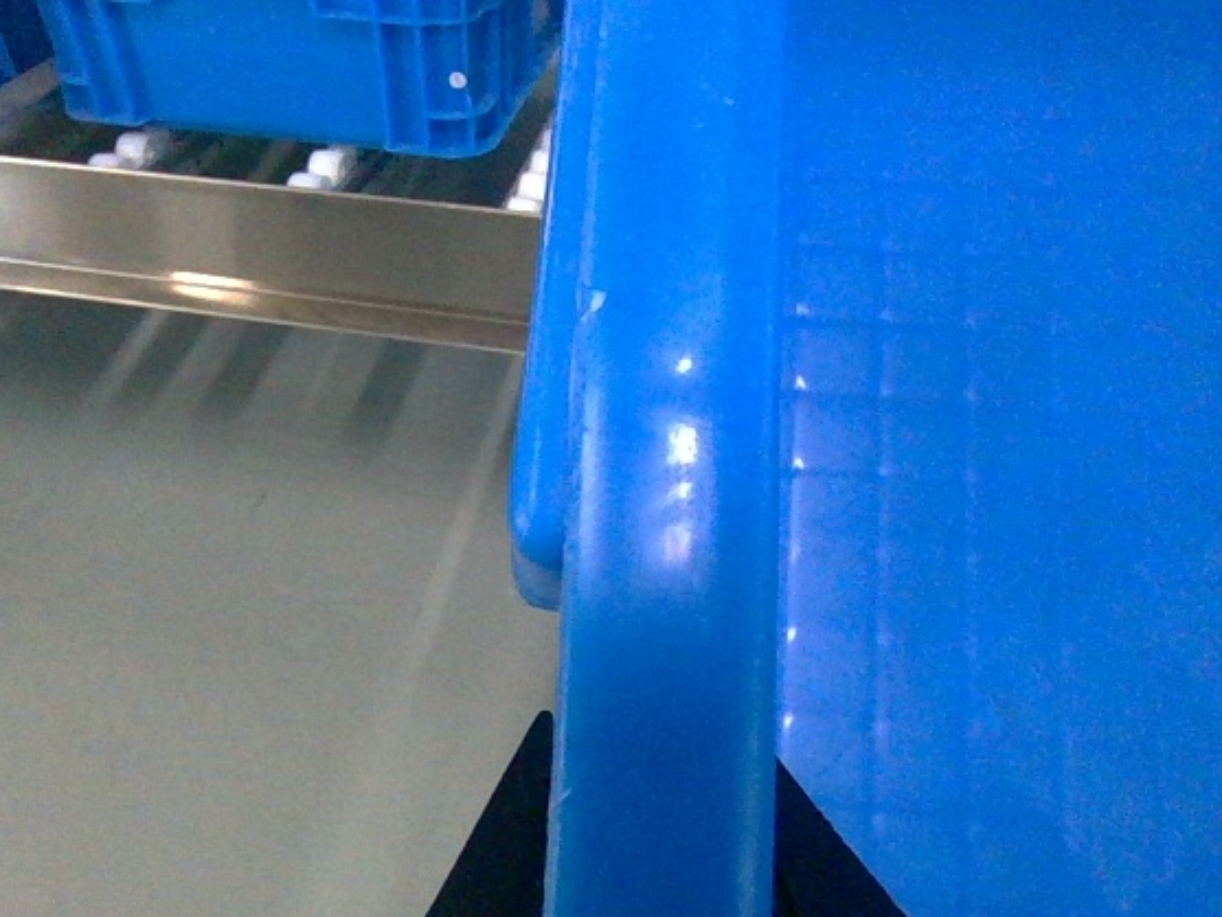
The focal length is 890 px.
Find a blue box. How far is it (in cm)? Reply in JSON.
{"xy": [391, 75], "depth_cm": 59.3}
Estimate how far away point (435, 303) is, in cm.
62.6
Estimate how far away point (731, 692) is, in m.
0.065
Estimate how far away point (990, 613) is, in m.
0.219
